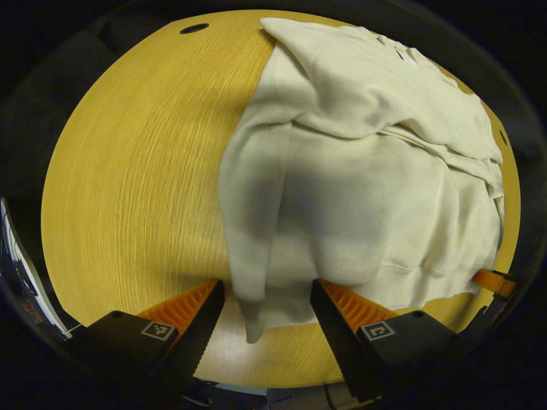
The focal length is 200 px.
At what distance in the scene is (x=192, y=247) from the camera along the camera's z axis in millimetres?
142

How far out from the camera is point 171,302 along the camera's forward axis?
0.092 m

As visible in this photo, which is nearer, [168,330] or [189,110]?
[168,330]

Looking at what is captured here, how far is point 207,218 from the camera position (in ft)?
0.467

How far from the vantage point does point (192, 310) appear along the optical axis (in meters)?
0.087

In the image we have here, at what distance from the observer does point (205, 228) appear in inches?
5.61

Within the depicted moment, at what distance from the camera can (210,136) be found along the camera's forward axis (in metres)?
0.138

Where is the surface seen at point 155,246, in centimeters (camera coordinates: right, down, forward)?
(-10.2, 4.1, 14.0)

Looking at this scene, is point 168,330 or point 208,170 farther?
point 208,170

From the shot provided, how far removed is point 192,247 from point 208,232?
0.069 ft

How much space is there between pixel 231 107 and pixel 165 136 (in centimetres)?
6.3

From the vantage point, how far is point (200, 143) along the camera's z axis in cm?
13.8

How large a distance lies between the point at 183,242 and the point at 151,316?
7.9 centimetres

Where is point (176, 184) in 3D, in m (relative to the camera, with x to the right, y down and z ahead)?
(-0.078, -0.019, 0.139)

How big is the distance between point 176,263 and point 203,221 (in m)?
0.051

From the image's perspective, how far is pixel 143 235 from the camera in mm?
139

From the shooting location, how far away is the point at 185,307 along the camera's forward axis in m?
0.089

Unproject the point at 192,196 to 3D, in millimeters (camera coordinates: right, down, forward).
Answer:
(-63, -8, 140)

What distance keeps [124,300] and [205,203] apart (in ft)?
0.559

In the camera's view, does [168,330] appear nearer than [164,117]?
Yes

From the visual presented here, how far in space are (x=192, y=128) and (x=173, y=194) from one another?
64mm
